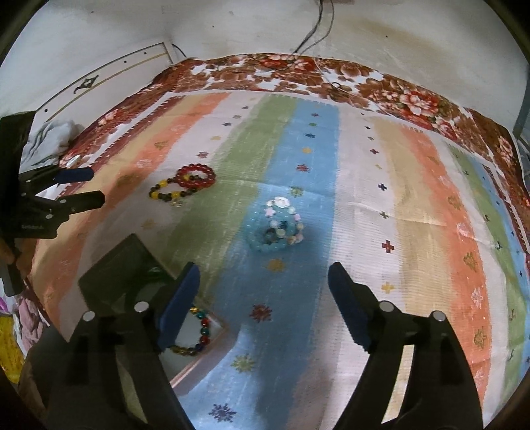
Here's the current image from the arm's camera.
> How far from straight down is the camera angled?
37 degrees
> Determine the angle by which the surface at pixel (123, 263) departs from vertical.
4 degrees
